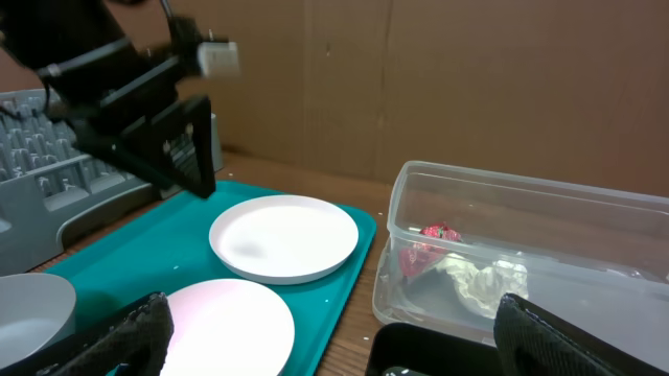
- What depth would a depth sensor at the camera report for the spot at (614,306)?
- 10 inches.
- Is the spot at (521,162) more distant from the camera than 9 inches? Return a boolean.
- True
- Tell which is farther away: the spot at (272,83) or the spot at (466,254).
- The spot at (272,83).
- Find the distance between the spot at (411,102) and the camera.
- 22 inches.
